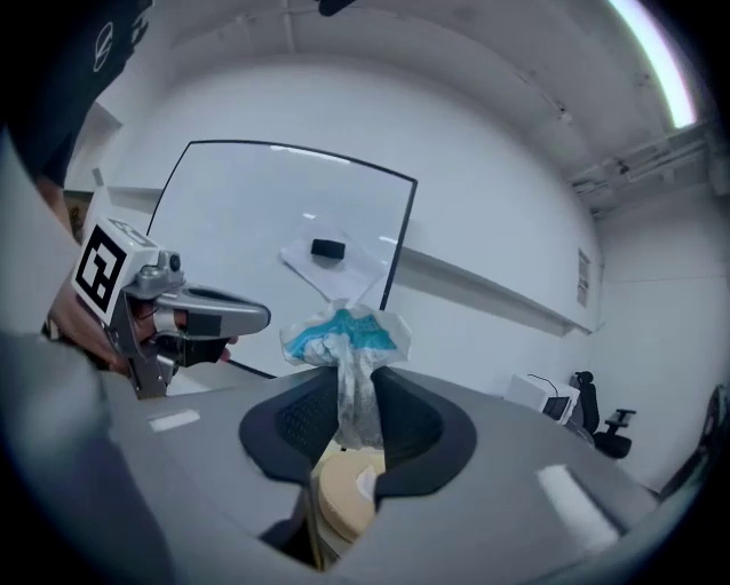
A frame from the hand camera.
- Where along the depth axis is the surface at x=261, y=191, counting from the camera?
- 55.4 cm
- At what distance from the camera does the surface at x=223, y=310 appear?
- 12.6 cm
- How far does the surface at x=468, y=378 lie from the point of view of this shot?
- 104.2 cm
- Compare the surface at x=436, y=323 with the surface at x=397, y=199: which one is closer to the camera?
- the surface at x=397, y=199
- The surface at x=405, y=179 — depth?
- 62.7 cm
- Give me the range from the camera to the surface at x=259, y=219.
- 55.6 cm
